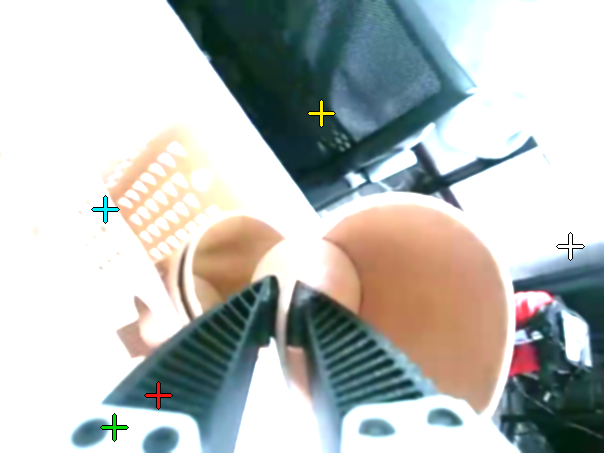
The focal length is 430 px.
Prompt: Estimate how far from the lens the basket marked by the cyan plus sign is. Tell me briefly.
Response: 24.0 centimeters.

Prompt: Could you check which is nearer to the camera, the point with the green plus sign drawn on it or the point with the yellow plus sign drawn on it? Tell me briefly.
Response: That's the point with the green plus sign drawn on it.

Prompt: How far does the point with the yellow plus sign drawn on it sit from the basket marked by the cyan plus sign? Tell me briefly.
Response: About 49.9 centimeters, straight-line.

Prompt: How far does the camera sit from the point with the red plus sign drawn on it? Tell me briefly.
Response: Estimated at 8.5 centimeters.

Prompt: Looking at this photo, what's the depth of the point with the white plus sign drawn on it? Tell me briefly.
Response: That's 172.7 centimeters.

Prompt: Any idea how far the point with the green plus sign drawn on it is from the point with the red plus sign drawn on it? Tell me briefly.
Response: They're about 1.3 centimeters apart.

